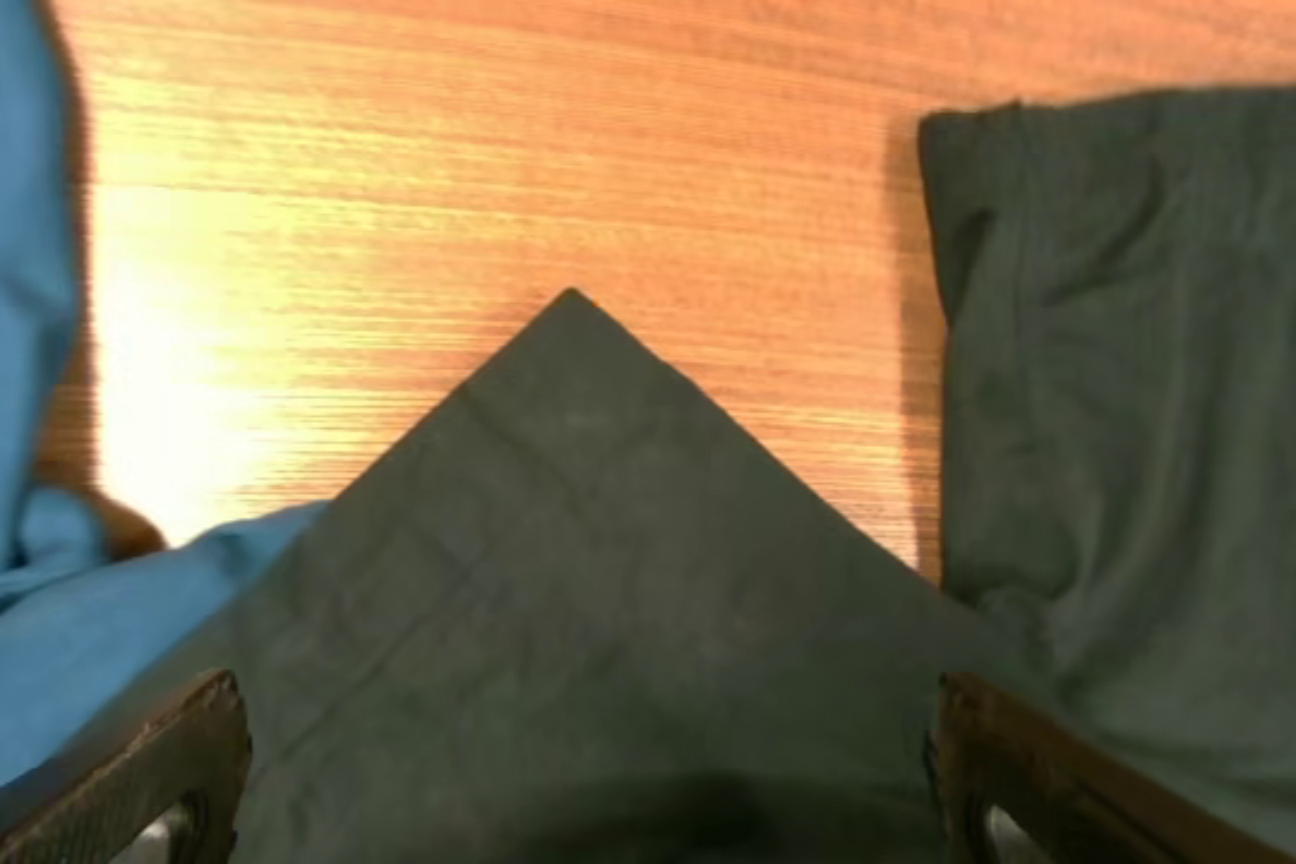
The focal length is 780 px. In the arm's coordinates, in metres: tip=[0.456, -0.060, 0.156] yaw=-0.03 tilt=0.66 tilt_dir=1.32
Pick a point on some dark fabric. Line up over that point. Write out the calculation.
Dark fabric: pixel (1146, 217)
Spot straight below the gripper: (505, 628)
Gap right in the picture ≈ 0.260 m
Gap up in the picture ≈ 0.166 m
Picture right, in the arm's axes = (cos(yaw), sin(yaw)) = (cos(-0.03), sin(-0.03)) = (1.000, -0.030)
Picture up, in the arm's axes = (-sin(yaw), cos(yaw)) = (0.030, 1.000)
Move = gap right * picture right + gap up * picture up = 0.260 * (1.000, -0.030) + 0.166 * (0.030, 1.000) = (0.265, 0.158) m
Goal = tip + move = (0.456, -0.060) + (0.265, 0.158) = (0.721, 0.098) m
Length of the move = sqrt(0.265^2 + 0.158^2) = 0.309 m
Lined up to begin with (within 0.02 m)? 0.309 >= 0.02, so no
